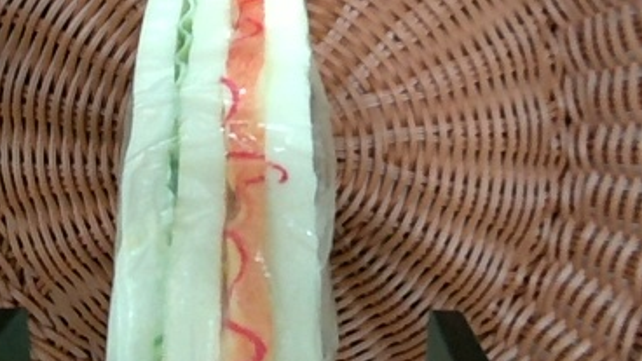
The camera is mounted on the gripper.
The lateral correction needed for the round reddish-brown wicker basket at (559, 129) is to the right.
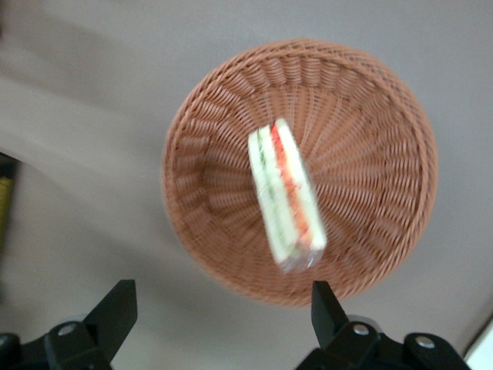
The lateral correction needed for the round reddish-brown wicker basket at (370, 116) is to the right.
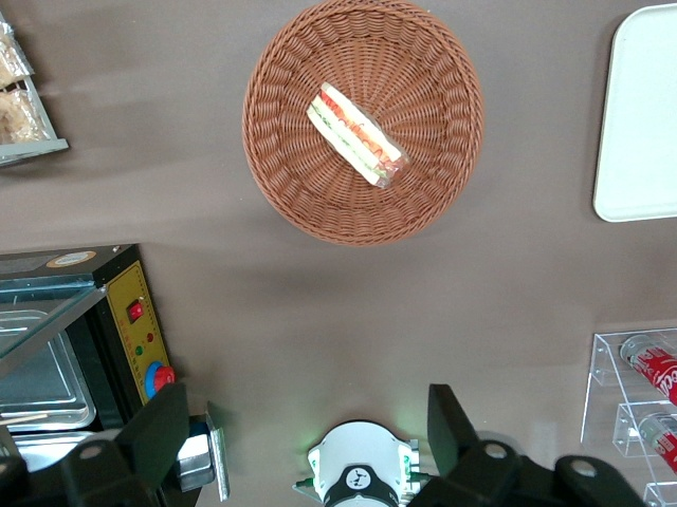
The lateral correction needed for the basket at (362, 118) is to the right.
